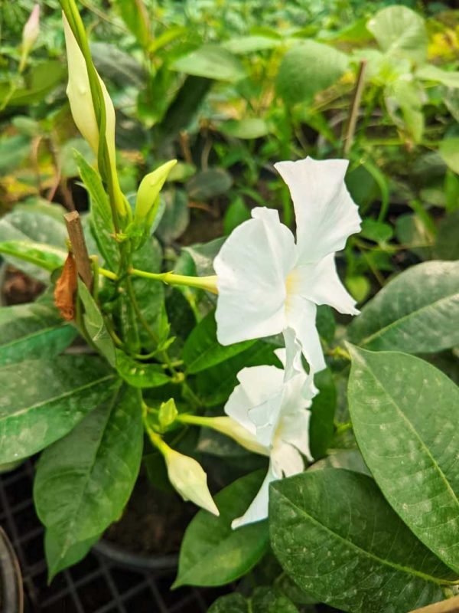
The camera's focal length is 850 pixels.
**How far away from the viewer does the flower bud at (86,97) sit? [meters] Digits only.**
0.378

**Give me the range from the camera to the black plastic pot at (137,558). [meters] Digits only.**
0.595

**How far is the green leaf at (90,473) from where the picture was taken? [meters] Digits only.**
0.463

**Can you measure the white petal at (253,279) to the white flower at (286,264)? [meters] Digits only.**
0.026

